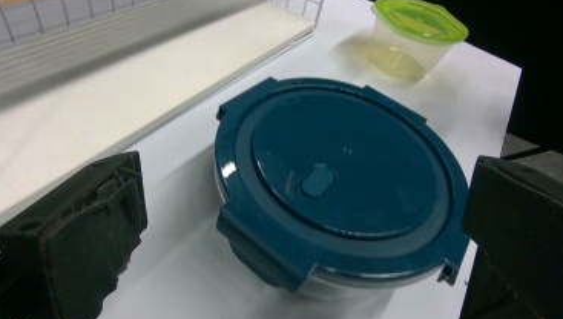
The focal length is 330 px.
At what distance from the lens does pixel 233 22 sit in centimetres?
38.3

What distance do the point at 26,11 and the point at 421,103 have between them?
0.43 metres

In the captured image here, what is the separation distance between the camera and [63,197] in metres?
0.07

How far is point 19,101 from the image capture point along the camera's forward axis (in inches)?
9.38

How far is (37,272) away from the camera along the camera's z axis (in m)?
0.06

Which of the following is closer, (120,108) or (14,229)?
(14,229)

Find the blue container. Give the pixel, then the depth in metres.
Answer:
[332, 171], 0.184 metres

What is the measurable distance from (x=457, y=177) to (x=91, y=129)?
0.811ft

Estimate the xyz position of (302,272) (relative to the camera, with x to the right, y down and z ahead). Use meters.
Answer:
(0.009, 0.047, 0.141)

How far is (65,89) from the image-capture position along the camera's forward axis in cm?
25.6

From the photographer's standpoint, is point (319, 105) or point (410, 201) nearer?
point (410, 201)

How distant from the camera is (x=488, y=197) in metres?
0.08

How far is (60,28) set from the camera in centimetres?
30.9

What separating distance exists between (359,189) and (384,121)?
0.06 metres

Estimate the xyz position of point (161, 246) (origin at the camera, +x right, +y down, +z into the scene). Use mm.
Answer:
(-74, 54, 204)

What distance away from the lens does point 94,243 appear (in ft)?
0.22

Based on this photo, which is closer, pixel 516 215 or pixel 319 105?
pixel 516 215

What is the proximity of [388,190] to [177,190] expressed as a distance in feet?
0.46
